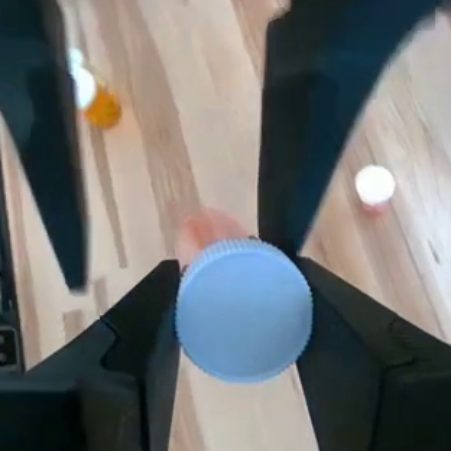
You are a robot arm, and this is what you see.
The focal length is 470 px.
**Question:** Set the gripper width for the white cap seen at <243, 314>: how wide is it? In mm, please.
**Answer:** I'd say 25 mm.

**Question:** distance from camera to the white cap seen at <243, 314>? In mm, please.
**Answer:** The camera is 86 mm from the white cap seen at <243, 314>.

